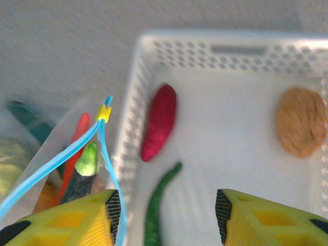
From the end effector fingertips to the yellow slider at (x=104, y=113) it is 11 centimetres.
